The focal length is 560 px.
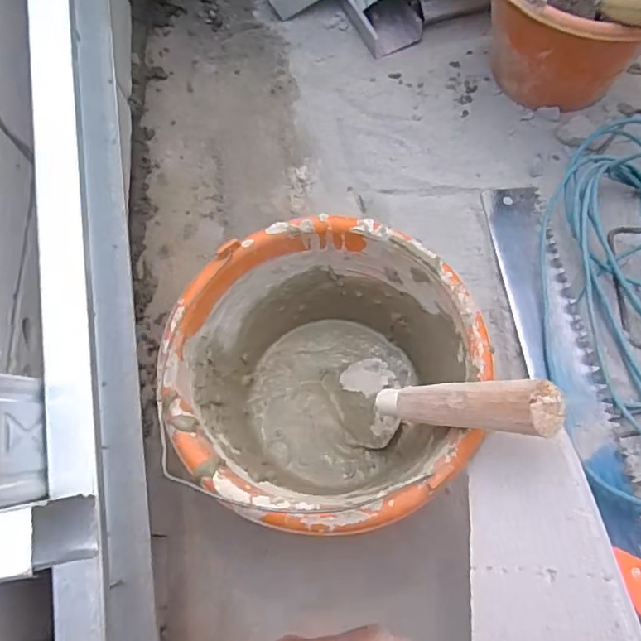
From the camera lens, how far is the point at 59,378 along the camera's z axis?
38.0 centimetres

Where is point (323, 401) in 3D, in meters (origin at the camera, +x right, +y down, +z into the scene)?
(0.004, 0.079, 0.553)

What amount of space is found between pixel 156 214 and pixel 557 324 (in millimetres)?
494

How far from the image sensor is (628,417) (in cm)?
54.0

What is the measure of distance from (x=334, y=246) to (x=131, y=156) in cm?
37.1

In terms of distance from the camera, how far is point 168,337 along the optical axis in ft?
1.461

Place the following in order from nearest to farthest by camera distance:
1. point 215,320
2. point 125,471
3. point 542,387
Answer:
point 542,387 < point 125,471 < point 215,320

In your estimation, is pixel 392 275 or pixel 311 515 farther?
pixel 392 275

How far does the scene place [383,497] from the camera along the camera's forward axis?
1.267 feet

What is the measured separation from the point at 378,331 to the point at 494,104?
386mm

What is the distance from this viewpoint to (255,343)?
1.808 feet

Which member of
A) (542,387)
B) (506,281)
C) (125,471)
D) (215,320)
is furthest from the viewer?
(506,281)

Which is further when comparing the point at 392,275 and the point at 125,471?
the point at 392,275

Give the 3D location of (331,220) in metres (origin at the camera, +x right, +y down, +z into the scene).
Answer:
(0.010, -0.087, 0.478)

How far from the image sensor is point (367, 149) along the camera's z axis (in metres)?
0.722

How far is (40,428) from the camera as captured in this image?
1.190ft

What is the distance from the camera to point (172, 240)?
69.6 centimetres

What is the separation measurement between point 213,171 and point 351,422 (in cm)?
38.9

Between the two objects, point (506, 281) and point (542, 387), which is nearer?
point (542, 387)

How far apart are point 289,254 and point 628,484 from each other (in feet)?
1.242

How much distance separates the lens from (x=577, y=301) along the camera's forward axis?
59.9cm

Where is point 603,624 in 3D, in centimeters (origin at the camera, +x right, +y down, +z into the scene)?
(16.1, 17.2, 31.5)

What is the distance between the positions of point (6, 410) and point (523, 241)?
1.753 feet
